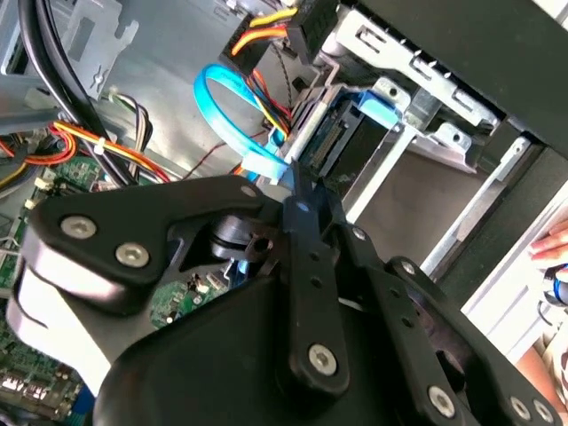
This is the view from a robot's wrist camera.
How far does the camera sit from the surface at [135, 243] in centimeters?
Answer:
7.3 cm
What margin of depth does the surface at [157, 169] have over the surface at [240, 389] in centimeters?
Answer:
15.8 cm
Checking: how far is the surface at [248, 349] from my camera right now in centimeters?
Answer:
6.8 cm
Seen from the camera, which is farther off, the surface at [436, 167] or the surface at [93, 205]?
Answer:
the surface at [436, 167]
